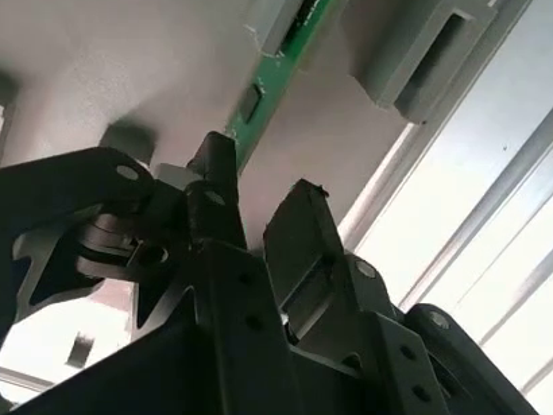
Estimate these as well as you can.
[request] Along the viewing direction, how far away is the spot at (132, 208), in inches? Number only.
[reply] 4.3
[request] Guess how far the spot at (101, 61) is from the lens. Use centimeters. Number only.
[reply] 16.1
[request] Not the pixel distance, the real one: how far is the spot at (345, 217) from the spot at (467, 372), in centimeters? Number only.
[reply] 9.7
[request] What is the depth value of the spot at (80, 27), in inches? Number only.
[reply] 6.1
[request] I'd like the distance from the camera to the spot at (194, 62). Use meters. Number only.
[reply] 0.165
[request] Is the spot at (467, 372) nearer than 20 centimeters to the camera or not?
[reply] Yes
